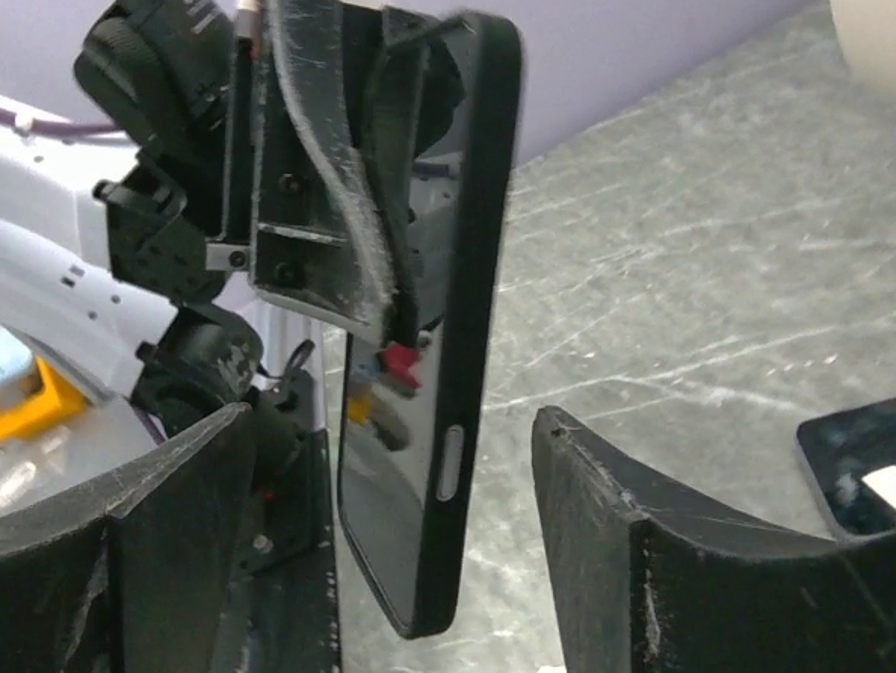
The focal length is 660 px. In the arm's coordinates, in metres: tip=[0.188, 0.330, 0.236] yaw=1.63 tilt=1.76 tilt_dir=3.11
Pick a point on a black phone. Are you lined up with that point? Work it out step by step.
Black phone: at (454, 280)
Going straight down, the gripper lands at: (465, 517)
Offset right in the image: about 0.021 m
Offset up in the image: about 0.029 m
Image right, in the arm's axes = (cos(yaw), sin(yaw)) = (cos(1.63), sin(1.63)) = (-0.059, 0.998)
Image up, in the arm's axes = (-sin(yaw), cos(yaw)) = (-0.998, -0.059)
Move = offset right * image right + offset up * image up = 0.021 * (-0.059, 0.998) + 0.029 * (-0.998, -0.059) = (-0.030, 0.019) m
Target = tip + move = (0.188, 0.330) + (-0.030, 0.019) = (0.158, 0.349) m
Distance to move = sqrt((-0.030)^2 + 0.019^2) = 0.036 m
Lined up (within 0.02 m)? 0.036 >= 0.02, so no
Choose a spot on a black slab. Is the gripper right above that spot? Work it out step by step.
Black slab: at (892, 484)
Going straight down, the gripper lands at: (465, 517)
Offset right in the image: about 0.139 m
Offset up in the image: about 0.088 m
Image right, in the arm's axes = (cos(yaw), sin(yaw)) = (cos(1.63), sin(1.63)) = (-0.059, 0.998)
Image up, in the arm's axes = (-sin(yaw), cos(yaw)) = (-0.998, -0.059)
Move = offset right * image right + offset up * image up = 0.139 * (-0.059, 0.998) + 0.088 * (-0.998, -0.059) = (-0.096, 0.134) m
Target = tip + move = (0.188, 0.330) + (-0.096, 0.134) = (0.092, 0.464) m
Distance to move = sqrt((-0.096)^2 + 0.134^2) = 0.165 m
Lined up (within 0.02 m)? 0.165 >= 0.02, so no
